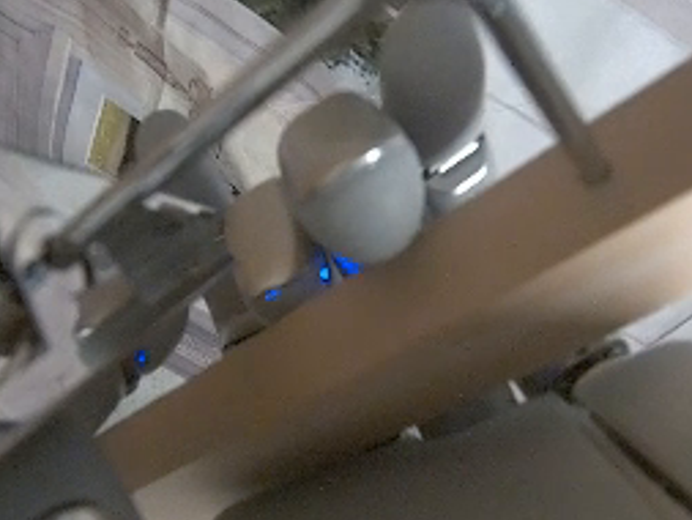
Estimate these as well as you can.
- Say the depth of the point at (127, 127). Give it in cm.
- ~59.9cm
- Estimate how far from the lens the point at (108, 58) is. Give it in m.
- ~0.554m
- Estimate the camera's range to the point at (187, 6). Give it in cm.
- ~46.1cm
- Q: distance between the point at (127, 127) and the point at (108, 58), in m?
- ~0.066m
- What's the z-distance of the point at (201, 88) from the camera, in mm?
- ~508mm
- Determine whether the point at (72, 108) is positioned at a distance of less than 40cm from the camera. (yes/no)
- No
